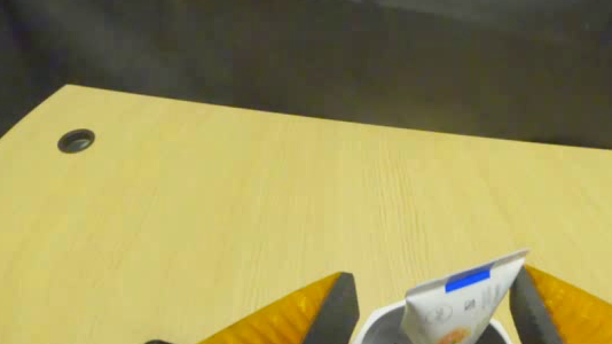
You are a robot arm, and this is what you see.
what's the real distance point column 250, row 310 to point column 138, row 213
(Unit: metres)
It's about 0.163 m.

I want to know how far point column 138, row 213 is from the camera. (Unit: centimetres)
That's 35.5 cm.

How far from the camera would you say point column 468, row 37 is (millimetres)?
Roughly 451 mm.

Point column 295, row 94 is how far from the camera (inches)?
Maybe 21.5 in.

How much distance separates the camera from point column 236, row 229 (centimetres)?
It's about 35.6 cm away.

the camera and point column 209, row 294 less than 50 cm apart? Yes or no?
yes

